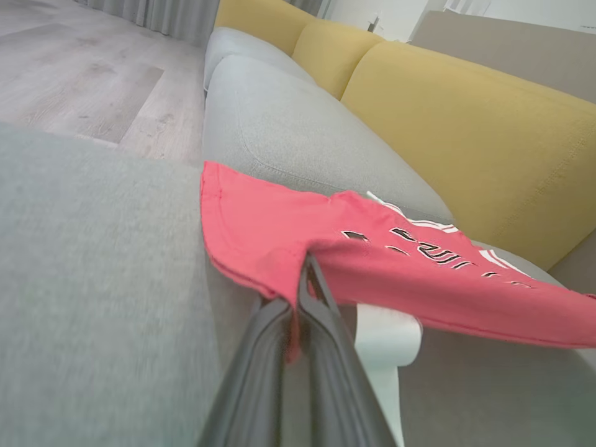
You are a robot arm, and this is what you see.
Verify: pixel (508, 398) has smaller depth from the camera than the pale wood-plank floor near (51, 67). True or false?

True.

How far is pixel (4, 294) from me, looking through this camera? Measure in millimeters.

About 139 millimeters.

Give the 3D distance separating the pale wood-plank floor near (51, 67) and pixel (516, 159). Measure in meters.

About 1.779 meters.

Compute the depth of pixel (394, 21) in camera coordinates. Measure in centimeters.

About 184.9 centimeters.

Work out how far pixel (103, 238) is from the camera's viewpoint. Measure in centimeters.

About 19.1 centimeters.

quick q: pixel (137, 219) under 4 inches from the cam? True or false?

False.

